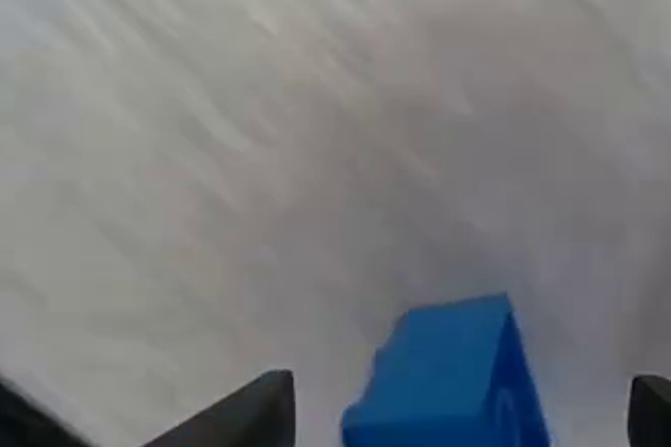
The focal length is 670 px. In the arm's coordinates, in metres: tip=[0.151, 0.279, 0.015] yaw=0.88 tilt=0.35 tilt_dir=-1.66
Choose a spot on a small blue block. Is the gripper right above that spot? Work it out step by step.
Small blue block: pixel (442, 427)
Where the gripper would land: (471, 397)
Error right in the image ≈ 0.000 m
Error up in the image ≈ 0.011 m, ignoring height (the point only appears below the landing spot because of the viewpoint)
Image right, in the arm's axes = (cos(yaw), sin(yaw)) = (cos(0.88), sin(0.88)) = (0.637, 0.771)
Image up, in the arm's axes = (-sin(yaw), cos(yaw)) = (-0.771, 0.637)
Move = error right × image right + error up × image up = 0.000 × (0.637, 0.771) + 0.011 × (-0.771, 0.637) = (-0.008, 0.007) m
New position = tip + move = (0.151, 0.279) + (-0.008, 0.007) = (0.143, 0.286) m
Distance to move = √((-0.008)² + 0.007²) = 0.011 m
Lined up (within 0.02 m)? 0.011 < 0.02, so yes
